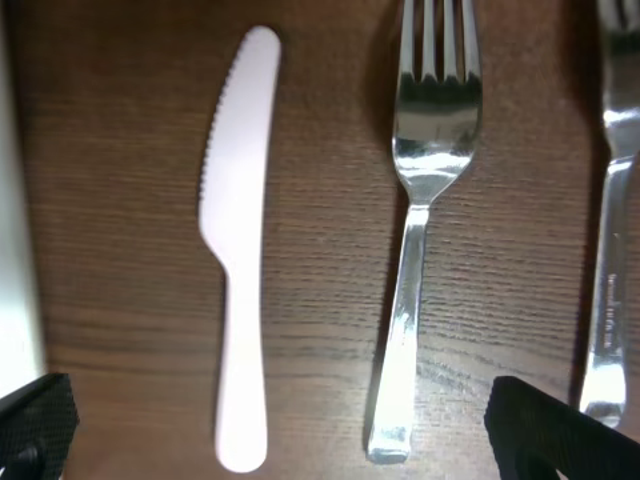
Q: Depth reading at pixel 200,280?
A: 0.16 metres
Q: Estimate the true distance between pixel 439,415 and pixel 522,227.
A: 0.09 metres
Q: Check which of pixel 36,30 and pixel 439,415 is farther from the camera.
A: pixel 439,415
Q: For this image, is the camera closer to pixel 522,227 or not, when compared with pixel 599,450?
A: no
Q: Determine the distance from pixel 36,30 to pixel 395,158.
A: 0.12 metres
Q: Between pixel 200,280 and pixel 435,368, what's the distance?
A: 0.10 metres
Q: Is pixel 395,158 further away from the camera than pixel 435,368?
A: no
